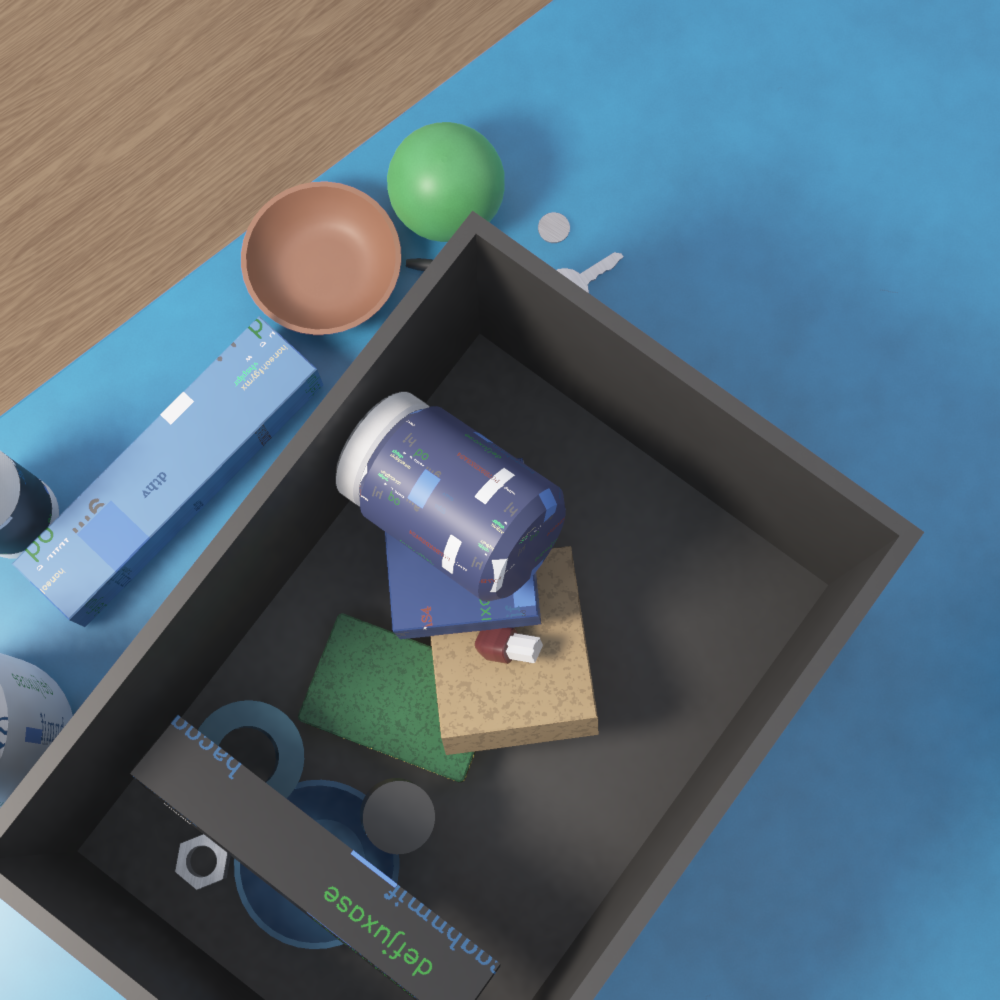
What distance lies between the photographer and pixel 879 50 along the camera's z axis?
38.81 inches

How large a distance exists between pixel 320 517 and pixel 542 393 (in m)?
0.149

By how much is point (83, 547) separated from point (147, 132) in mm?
923

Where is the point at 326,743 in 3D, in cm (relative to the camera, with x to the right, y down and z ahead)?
(-9.5, 13.4, 90.6)

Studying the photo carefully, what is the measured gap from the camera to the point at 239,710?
84.8 cm

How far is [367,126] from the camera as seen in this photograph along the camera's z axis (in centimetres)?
171.1

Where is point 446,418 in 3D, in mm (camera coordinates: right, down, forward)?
(-26, -40, 801)

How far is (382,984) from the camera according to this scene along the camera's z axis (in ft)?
2.895

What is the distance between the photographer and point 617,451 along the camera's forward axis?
937mm

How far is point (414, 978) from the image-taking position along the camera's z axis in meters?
0.765

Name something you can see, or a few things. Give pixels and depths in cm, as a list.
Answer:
- box (517, 687): 85.4 cm
- coin (553, 227): 96.3 cm

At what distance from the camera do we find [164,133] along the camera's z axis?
170.9cm

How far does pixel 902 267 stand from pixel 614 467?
0.207m

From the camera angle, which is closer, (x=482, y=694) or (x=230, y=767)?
(x=230, y=767)

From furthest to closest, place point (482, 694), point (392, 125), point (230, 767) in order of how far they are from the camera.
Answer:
point (392, 125) > point (482, 694) > point (230, 767)

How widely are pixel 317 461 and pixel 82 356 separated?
222mm

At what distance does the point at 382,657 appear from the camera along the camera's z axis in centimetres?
88.8

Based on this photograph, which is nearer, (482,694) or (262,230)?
(482,694)
